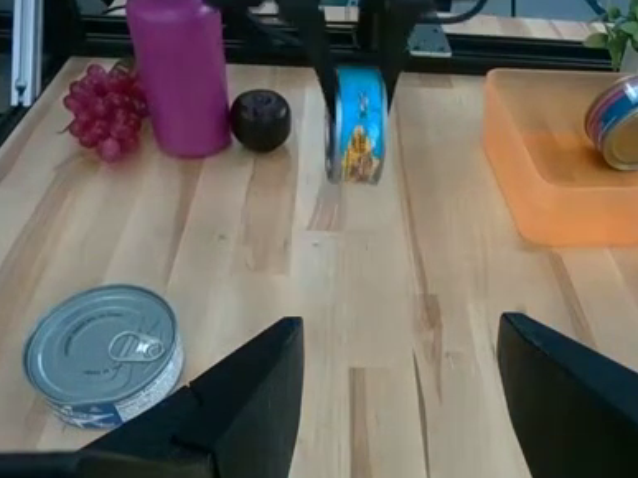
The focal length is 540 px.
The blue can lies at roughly 35.1 cm from the camera.
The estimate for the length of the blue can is 7.7 cm.
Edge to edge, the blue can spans 3.4 cm.
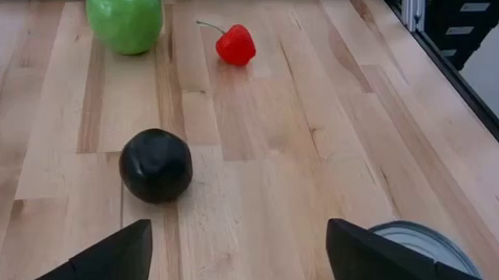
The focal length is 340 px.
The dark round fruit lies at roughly 24.5 cm from the camera.
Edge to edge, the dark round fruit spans 5.5 cm.
